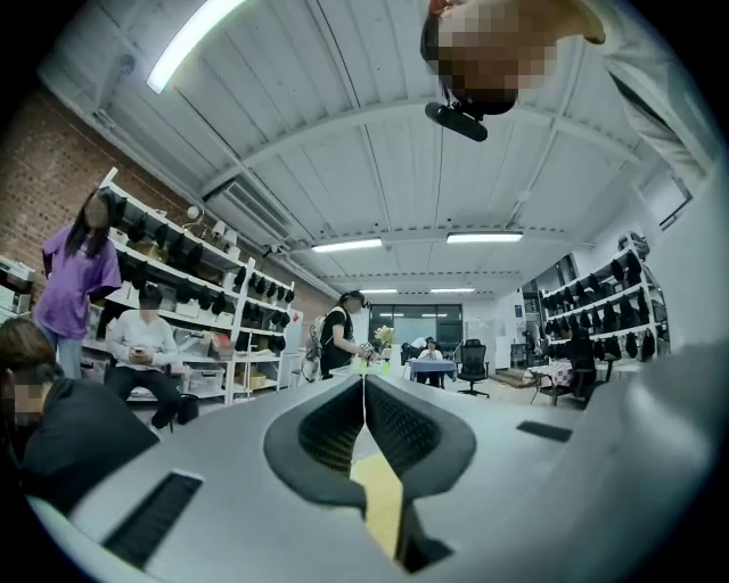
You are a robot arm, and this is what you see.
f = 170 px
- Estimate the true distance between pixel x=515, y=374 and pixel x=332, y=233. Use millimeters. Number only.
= 5990
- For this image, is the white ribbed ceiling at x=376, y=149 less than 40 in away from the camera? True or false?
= False
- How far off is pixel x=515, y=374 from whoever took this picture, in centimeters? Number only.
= 365.8
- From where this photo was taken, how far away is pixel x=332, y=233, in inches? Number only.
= 123.0
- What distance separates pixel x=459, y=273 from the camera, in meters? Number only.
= 4.329
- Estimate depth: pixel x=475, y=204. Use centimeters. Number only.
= 206.9
